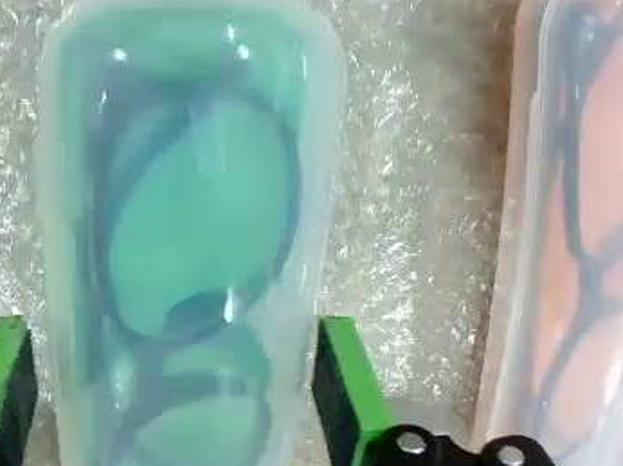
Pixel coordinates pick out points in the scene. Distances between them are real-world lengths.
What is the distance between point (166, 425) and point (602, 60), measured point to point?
126 mm
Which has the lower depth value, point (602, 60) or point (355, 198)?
Point (602, 60)
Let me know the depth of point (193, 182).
123 mm
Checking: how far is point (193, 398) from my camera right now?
137 mm
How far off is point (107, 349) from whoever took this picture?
131 mm
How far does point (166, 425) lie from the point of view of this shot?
138 mm
